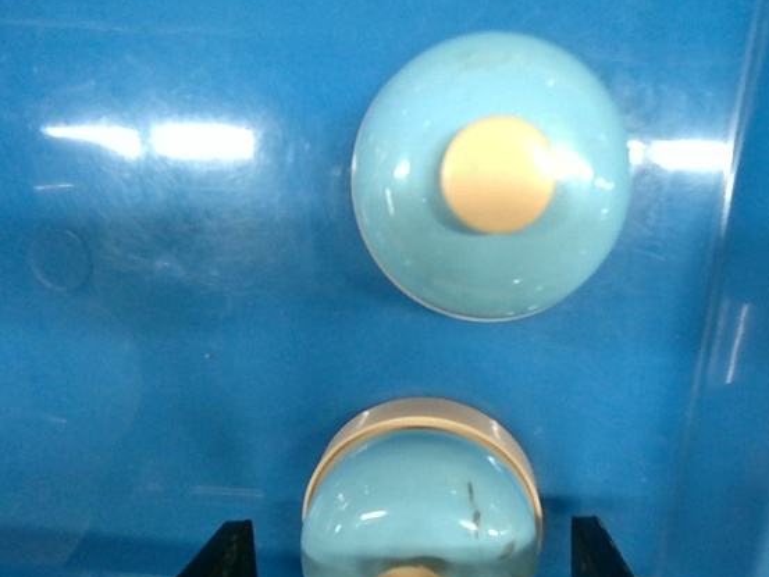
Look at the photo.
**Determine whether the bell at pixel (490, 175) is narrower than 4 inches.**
yes

